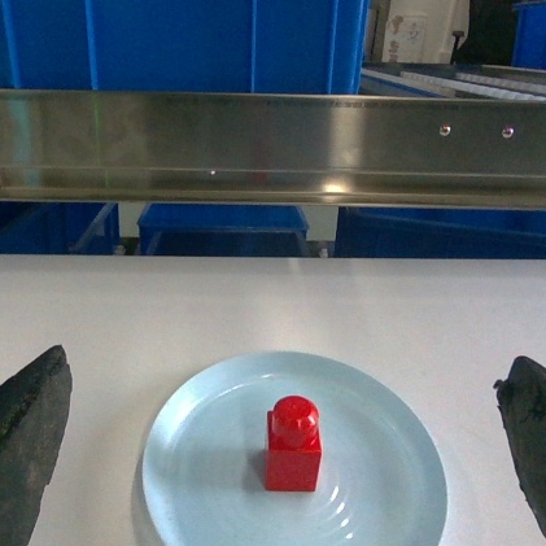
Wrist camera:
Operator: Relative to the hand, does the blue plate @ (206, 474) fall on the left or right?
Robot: Left.
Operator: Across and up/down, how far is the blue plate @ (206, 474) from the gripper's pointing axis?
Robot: Left by 32 millimetres, down by 213 millimetres.
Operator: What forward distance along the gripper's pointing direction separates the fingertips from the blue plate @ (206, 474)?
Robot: 130 millimetres.
